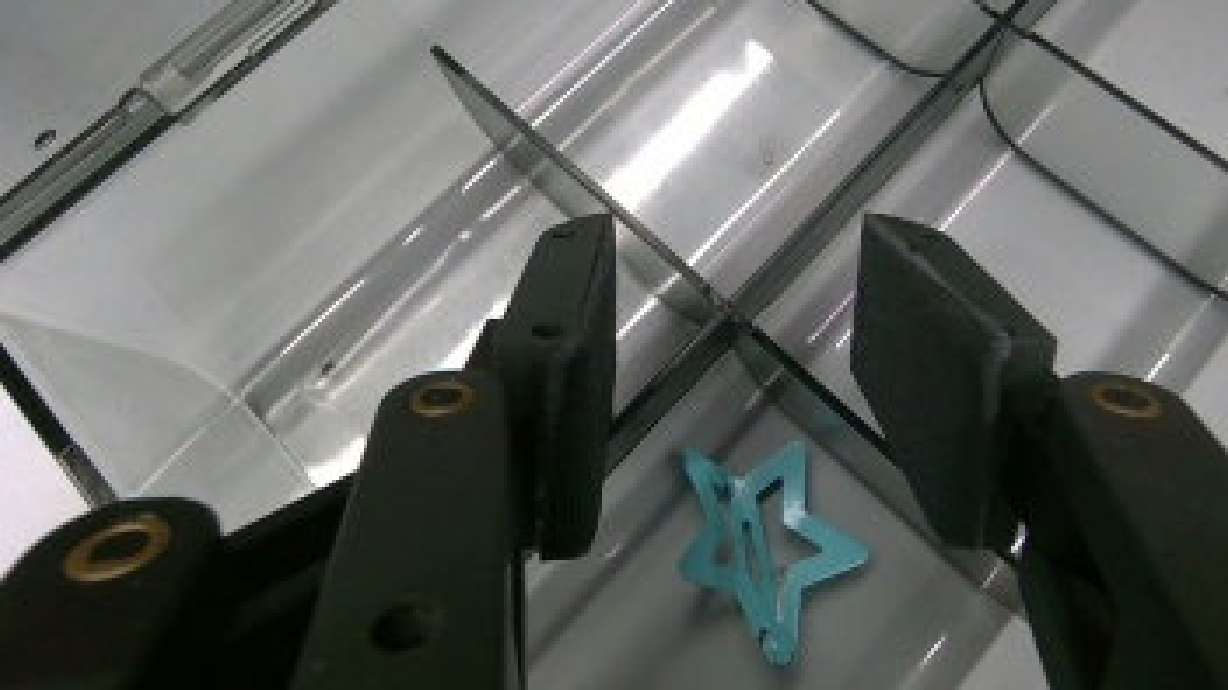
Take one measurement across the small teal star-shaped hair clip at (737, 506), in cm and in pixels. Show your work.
True span: about 2.5 cm
Edge pixels: (686, 456), (814, 580)
Span in pixels = sqrt((814 - 686)^2 + (580 - 456)^2) = 178 px
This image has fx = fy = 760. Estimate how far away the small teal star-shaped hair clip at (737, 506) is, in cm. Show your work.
Depth = focal length * true span / span in pixels = 760 * 2.5 / 178 = 10.7 cm
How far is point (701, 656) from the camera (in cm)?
10.8
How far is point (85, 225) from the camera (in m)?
0.136
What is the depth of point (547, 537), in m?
0.065
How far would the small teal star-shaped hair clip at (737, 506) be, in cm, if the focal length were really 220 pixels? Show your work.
Depth = focal length * true span / span in pixels = 220 * 2.5 / 178 = 3.1 cm
